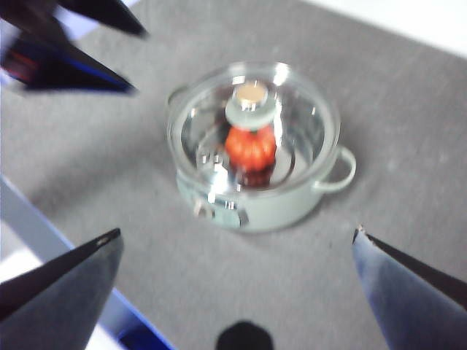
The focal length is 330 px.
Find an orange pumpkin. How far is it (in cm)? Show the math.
Position in the image: (250, 149)
Edges: (226, 150), (276, 148)
Apparent size = √((276 − 226)² + (150 − 148)²) = 50 px
Actual size ≈ 7.7 cm
Distance from the camera = focal length × actual size / apparent size = 330 × 7.7 / 50 = 50.8 cm
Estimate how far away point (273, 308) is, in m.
0.462
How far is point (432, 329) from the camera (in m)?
0.087
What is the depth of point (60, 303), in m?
0.089
